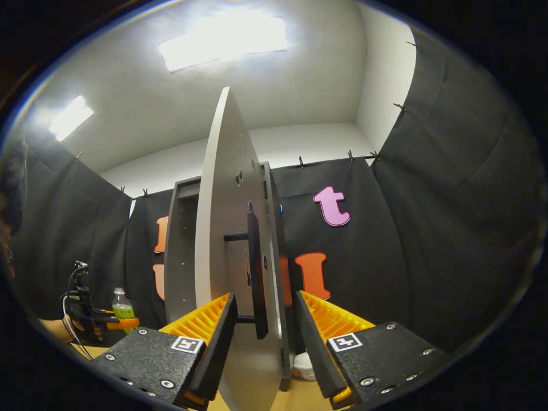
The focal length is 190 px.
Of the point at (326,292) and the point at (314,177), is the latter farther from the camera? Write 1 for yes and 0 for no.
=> 1
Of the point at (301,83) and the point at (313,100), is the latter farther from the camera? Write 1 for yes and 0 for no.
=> 1
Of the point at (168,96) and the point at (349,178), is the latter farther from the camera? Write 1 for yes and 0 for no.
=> 0
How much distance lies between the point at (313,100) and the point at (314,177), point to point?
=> Around 1.53 m, point to point.
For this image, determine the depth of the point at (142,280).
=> 0.94 m from the camera.
